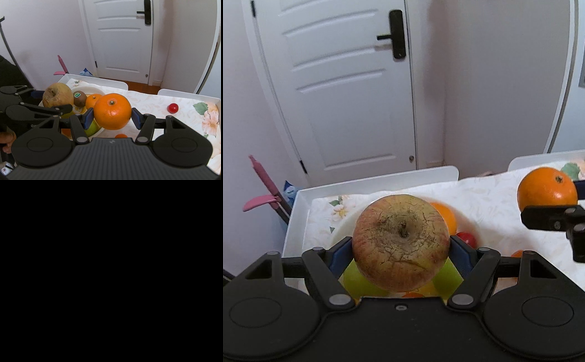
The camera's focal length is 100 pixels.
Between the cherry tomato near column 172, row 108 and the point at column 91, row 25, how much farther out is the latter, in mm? 811
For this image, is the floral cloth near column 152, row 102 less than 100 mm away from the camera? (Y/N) N
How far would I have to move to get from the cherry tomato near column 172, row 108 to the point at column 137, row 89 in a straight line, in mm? 1136
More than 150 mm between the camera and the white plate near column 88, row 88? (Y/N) Y
